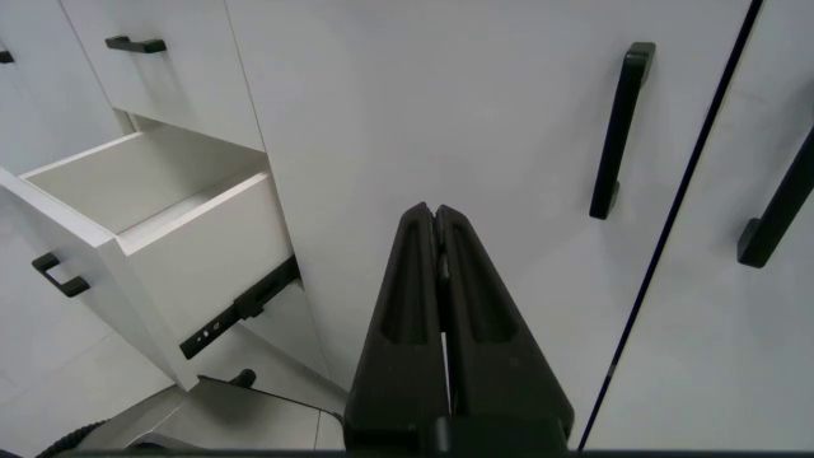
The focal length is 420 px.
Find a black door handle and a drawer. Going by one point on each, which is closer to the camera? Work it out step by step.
Black door handle: pixel (640, 52), depth ≈ 20.2 cm
Drawer: pixel (179, 84), depth ≈ 49.7 cm
Compare the depths: 20.2 < 49.7
Closer: black door handle
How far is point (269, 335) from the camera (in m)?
0.79
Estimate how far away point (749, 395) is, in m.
0.30
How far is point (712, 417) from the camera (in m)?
0.33
